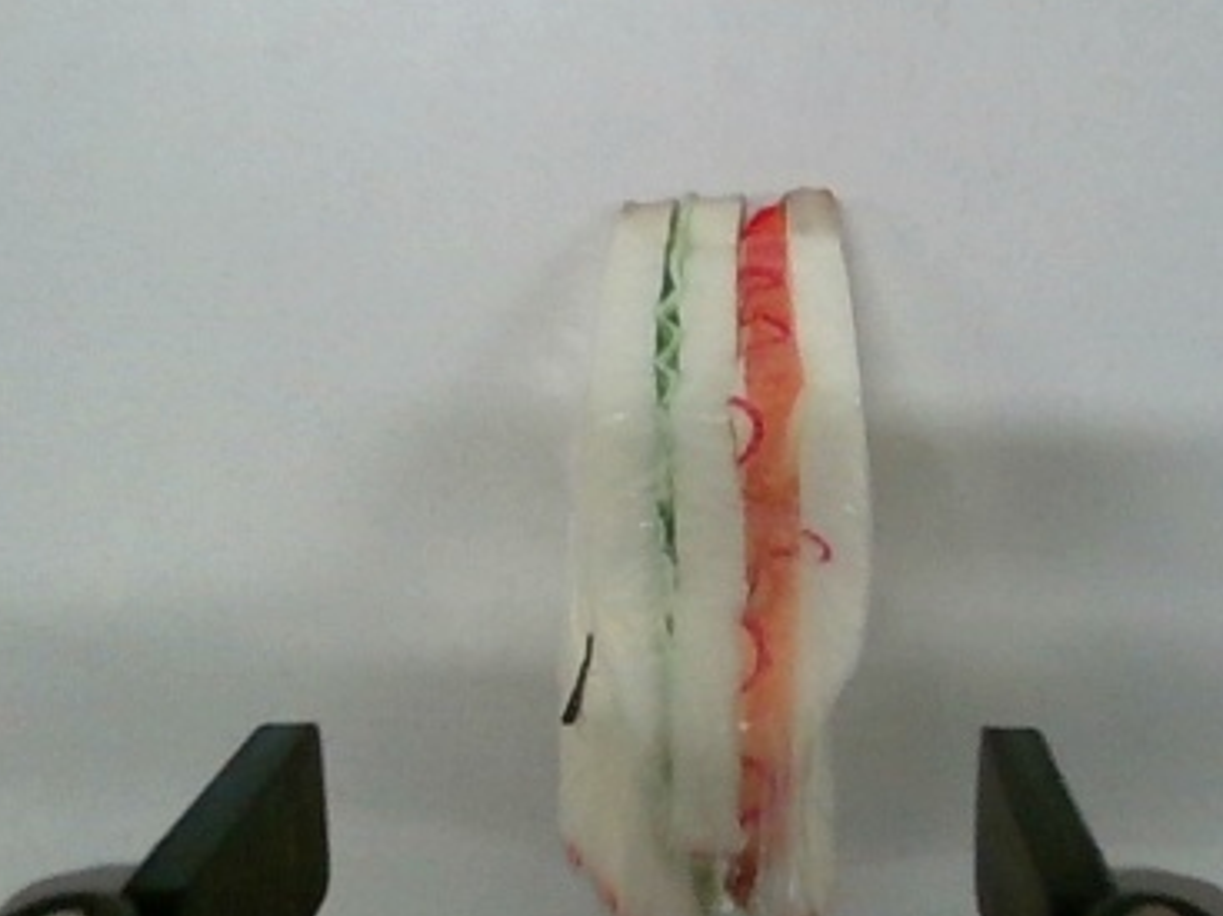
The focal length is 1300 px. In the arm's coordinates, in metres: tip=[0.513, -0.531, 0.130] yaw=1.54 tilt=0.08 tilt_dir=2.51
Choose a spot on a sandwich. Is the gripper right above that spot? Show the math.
Sandwich: at (708, 614)
Spot straight below the gripper: (666, 654)
Error right in the image ≈ 0.007 m
Error up in the image ≈ 0.005 m
Image right, in the arm's axes = (cos(yaw), sin(yaw)) = (cos(1.54), sin(1.54)) = (0.031, 1.000)
Image up, in the arm's axes = (-sin(yaw), cos(yaw)) = (-1.000, 0.031)
Move = error right · image right + error up · image up = 0.007 · (0.031, 1.000) + 0.005 · (-1.000, 0.031) = (-0.005, 0.007) m
Goal = tip + move = (0.513, -0.531) + (-0.005, 0.007) = (0.508, -0.524) m
Distance to move = √((-0.005)² + 0.007²) = 0.009 m
Lined up (within 0.02 m)? 0.009 < 0.02, so yes
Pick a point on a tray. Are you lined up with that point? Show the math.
Tray: at (114, 194)
Spot straight below the gripper: (666, 654)
Error right in the image ≈ -0.117 m
Error up in the image ≈ 0.073 m
Image right, in the arm's axes = (cos(yaw), sin(yaw)) = (cos(1.54), sin(1.54)) = (0.031, 1.000)
Image up, in the arm's axes = (-sin(yaw), cos(yaw)) = (-1.000, 0.031)
Move = error right · image right + error up · image up = -0.117 · (0.031, 1.000) + 0.073 · (-1.000, 0.031) = (-0.077, -0.115) m
Goal = tip + move = (0.513, -0.531) + (-0.077, -0.115) = (0.436, -0.646) m
Distance to move = √((-0.077)² + (-0.115)²) = 0.138 m
Lined up (within 0.02 m)? 0.138 ≥ 0.02, so no
